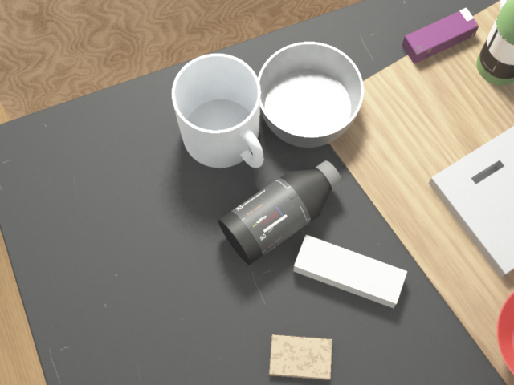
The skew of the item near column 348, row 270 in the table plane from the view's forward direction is 69°.
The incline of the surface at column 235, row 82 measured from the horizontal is 89°.
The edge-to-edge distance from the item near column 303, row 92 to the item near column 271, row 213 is 2 centimeters.
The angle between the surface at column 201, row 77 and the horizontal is 89°.
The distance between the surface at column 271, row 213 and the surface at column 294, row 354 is 14 centimeters.
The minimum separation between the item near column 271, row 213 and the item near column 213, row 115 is 2 centimeters.
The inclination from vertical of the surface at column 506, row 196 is 90°.
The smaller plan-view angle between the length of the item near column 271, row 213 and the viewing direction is 54°.
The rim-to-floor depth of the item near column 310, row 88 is 4 centimeters.
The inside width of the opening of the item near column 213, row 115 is 8 centimeters.
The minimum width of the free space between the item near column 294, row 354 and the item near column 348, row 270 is 5 centimeters.
